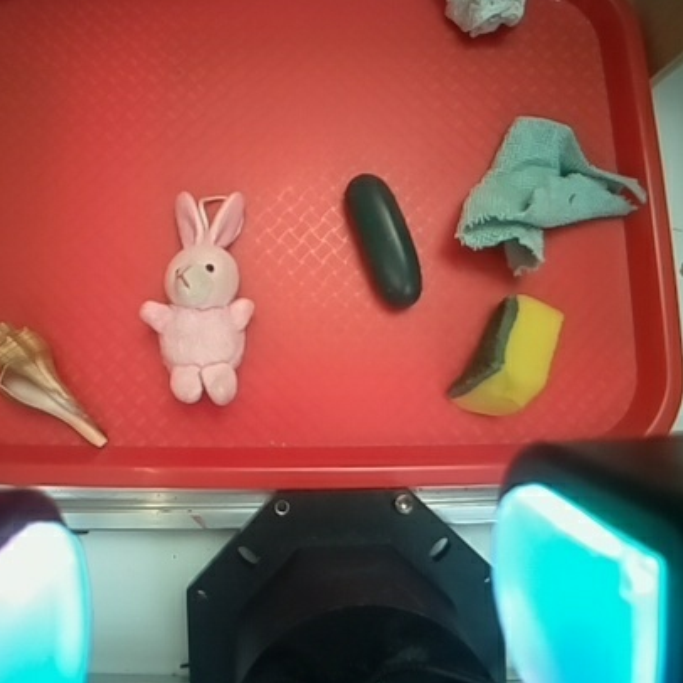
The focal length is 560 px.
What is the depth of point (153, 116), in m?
0.304
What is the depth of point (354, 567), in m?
0.239
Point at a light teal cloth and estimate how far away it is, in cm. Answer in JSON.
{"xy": [542, 194], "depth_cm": 26.6}
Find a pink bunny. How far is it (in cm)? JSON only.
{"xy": [202, 305], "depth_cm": 26.0}
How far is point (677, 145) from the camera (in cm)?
31.6
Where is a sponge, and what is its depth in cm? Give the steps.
Position in the image: (512, 355)
Edge pixels: (481, 414), (545, 304)
Apparent size = sqrt((545 - 481)^2 + (414 - 304)^2) = 127 px
True size: about 6.3 cm
Distance = focal length * true size / apparent size = 560 * 6.3 / 127 = 27.8 cm
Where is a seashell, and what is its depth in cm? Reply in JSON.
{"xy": [37, 381], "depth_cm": 26.4}
